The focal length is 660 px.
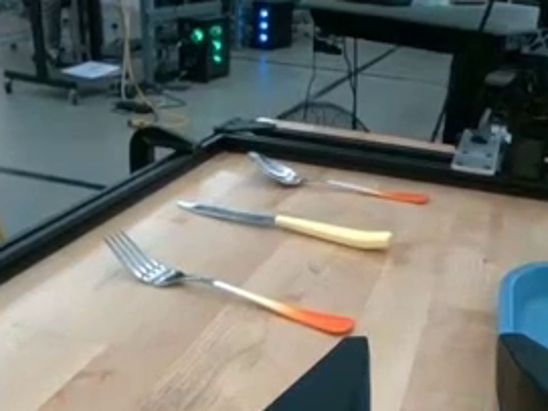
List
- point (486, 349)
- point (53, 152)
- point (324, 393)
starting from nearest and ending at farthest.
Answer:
point (324, 393) → point (486, 349) → point (53, 152)

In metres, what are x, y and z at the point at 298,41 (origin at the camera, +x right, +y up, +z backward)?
(0.212, 1.298, -5.316)

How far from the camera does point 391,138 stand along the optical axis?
88.9cm

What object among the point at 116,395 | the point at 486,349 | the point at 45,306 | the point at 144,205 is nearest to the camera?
the point at 116,395

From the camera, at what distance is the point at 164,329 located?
1.489ft

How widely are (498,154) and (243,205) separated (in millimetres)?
315

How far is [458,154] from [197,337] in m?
0.454

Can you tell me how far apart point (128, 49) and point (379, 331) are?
4039mm

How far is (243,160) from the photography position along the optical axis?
2.656 ft

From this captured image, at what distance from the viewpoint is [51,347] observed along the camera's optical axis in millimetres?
432

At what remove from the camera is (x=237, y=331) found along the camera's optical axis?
1.491 ft

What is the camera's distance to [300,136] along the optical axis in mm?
867

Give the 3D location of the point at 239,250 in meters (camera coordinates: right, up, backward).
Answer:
(-0.028, -0.039, -0.574)

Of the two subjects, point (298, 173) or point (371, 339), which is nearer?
point (371, 339)

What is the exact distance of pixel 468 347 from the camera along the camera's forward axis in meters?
0.436

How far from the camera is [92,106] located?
174.59 inches

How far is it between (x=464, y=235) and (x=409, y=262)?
8.9cm

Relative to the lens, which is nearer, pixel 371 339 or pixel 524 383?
pixel 524 383

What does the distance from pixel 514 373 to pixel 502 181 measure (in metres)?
0.680

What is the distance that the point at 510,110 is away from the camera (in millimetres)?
712

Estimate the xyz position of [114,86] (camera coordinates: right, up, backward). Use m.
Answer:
(-1.032, 0.781, -4.567)

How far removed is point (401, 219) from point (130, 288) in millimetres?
279

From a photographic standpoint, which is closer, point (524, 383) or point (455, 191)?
point (524, 383)
